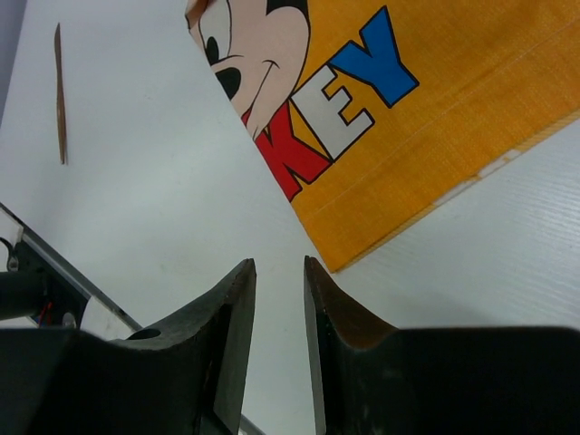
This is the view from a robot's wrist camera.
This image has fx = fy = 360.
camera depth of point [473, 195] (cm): 23
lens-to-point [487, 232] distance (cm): 22
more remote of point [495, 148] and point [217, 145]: point [217, 145]
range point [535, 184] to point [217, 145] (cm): 26
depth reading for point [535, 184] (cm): 21
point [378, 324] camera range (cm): 8
